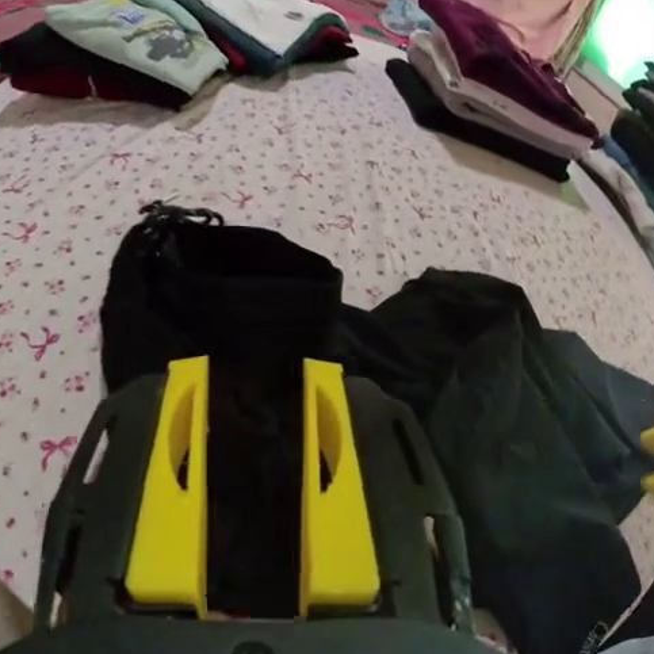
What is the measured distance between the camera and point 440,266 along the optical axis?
1.307 ft

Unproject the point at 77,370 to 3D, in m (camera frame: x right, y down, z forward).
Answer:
(-0.169, 0.027, 0.221)

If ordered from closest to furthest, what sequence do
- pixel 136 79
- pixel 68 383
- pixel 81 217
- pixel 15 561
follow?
pixel 15 561, pixel 68 383, pixel 81 217, pixel 136 79

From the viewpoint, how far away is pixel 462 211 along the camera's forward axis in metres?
0.48

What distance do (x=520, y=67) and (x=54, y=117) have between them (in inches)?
26.80

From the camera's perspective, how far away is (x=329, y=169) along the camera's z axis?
43.9 centimetres

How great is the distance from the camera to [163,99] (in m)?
0.40

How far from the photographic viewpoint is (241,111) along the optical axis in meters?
0.47

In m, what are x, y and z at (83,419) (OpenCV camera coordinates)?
(-0.155, 0.057, 0.205)

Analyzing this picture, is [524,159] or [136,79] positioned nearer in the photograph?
[136,79]

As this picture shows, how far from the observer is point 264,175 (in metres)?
0.40

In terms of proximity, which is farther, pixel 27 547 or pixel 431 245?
pixel 431 245

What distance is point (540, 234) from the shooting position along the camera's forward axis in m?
0.53

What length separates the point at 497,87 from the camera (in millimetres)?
526

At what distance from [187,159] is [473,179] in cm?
41.1

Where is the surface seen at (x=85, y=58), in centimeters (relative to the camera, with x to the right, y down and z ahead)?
(-27.4, -34.3, 34.2)

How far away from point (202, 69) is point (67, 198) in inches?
9.38

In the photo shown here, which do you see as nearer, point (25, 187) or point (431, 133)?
point (25, 187)

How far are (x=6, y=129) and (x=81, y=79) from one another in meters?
0.12

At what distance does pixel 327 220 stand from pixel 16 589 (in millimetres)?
399

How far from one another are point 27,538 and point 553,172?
92.6cm

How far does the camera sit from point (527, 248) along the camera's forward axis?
488 millimetres

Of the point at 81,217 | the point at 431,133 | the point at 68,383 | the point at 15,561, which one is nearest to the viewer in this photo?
the point at 15,561
